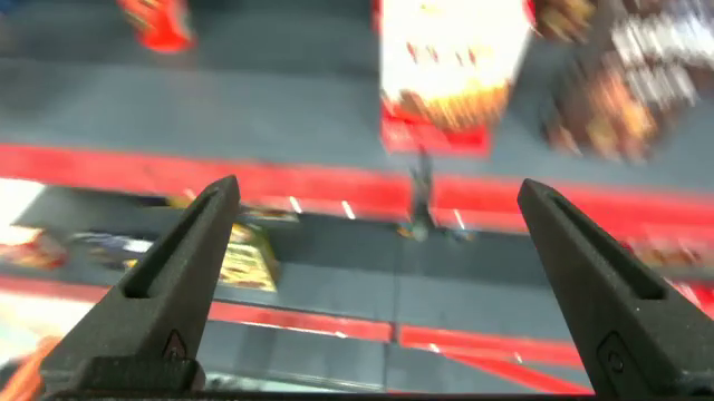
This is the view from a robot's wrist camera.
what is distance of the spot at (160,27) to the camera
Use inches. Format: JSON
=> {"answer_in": 17.1}
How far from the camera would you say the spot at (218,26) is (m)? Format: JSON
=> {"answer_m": 0.480}
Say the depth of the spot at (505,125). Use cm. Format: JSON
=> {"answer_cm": 36.5}
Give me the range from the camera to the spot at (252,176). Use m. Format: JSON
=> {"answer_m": 0.343}
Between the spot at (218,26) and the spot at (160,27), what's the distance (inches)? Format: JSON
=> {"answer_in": 2.9}
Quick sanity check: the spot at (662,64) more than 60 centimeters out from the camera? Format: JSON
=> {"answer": false}
